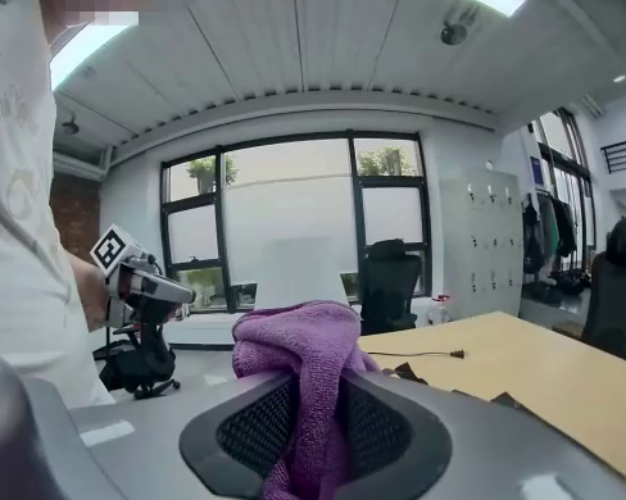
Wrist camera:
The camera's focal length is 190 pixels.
From where the picture was taken, the spot at pixel (246,276) is about 2.38 m away.
The real-world distance between the lamp shade at (302,272) and the spot at pixel (444,337) is approximately 0.60 m.
The z-distance from the camera to the lamp shade at (302,272) is 0.36 m.
